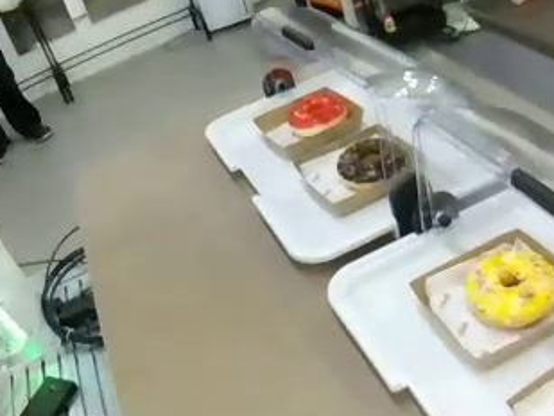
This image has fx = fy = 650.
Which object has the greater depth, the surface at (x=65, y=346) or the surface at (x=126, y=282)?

surface at (x=65, y=346)

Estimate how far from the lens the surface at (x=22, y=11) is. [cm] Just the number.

380.8

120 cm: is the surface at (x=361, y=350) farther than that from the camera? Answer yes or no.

No

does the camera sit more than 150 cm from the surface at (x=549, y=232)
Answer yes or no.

No

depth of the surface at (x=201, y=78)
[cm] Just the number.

351.6

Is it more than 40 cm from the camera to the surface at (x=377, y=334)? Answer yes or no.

Yes

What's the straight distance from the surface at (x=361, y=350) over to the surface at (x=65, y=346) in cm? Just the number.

55.5

